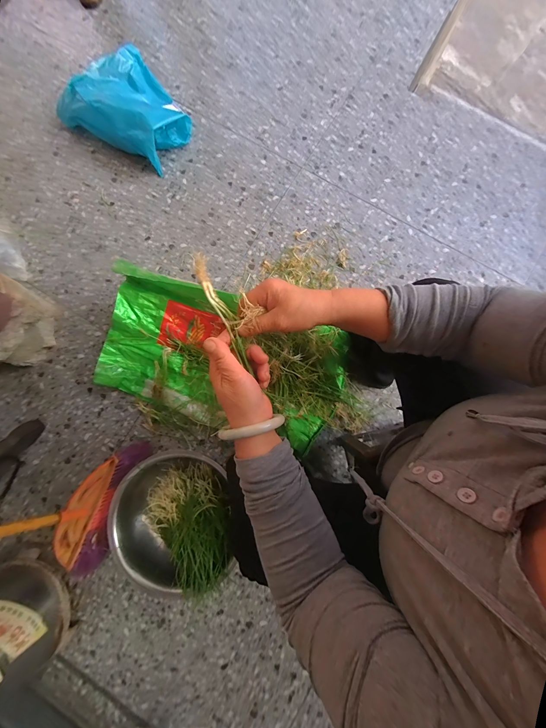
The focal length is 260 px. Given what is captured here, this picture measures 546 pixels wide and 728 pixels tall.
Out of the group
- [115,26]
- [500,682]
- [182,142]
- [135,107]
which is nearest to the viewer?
[500,682]

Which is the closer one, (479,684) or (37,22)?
(479,684)

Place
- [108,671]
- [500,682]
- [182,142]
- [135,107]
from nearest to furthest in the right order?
[500,682] → [108,671] → [135,107] → [182,142]

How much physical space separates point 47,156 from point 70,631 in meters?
1.447

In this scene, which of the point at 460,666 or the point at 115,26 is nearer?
the point at 460,666

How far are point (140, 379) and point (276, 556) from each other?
65.8 cm

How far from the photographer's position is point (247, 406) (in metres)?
0.266

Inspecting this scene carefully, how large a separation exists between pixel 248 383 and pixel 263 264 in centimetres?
62.4

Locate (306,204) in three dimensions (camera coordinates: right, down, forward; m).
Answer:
(0.110, -0.515, 0.826)

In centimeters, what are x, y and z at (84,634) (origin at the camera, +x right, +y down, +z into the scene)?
(-50.1, 71.7, 67.6)

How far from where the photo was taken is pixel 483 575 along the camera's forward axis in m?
0.171

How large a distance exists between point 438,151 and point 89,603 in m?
1.714

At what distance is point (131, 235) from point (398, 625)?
1.055 metres

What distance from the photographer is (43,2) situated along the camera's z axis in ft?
3.285

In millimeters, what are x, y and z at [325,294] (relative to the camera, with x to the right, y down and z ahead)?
(59, -79, 291)

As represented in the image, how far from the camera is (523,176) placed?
2.729 ft

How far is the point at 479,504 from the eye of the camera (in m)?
0.194

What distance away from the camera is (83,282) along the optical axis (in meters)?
0.823

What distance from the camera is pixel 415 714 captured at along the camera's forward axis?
5.75 inches

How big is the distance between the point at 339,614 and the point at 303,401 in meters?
0.486

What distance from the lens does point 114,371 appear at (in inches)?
29.05

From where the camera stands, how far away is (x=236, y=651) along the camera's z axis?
0.682 meters

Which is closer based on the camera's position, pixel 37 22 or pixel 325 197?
pixel 325 197
